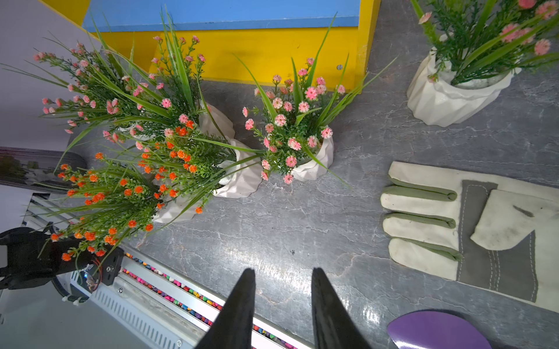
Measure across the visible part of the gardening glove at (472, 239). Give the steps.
Actual span ≈ 13.2 cm
Edges: (463, 282), (487, 174)
Apparent span = √((487 - 463)² + (282 - 174)²) = 111 px
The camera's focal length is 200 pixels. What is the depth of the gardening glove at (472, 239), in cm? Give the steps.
Depth = focal length × actual span / apparent span = 200 × 13.2 / 111 = 23.8 cm
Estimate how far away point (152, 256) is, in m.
0.40
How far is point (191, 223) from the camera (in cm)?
38.4
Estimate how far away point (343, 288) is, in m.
0.29
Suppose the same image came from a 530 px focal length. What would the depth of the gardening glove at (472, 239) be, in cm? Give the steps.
Depth = focal length × actual span / apparent span = 530 × 13.2 / 111 = 63.0 cm
